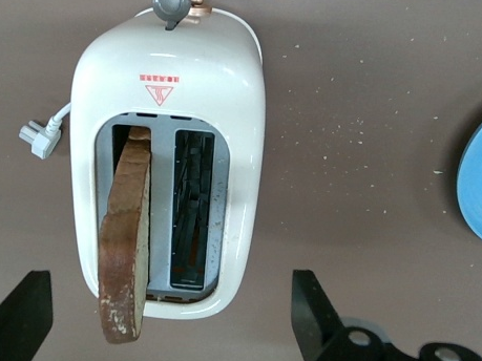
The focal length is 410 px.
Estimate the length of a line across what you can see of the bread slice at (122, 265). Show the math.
Physical size ≈ 11.7 cm
Edge pixels: (121, 342), (125, 145)
Size in the image = sqrt((125 - 121)^2 + (342 - 145)^2) = 197 px
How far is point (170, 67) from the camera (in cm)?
24.2
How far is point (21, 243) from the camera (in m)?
0.50
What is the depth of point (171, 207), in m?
0.28
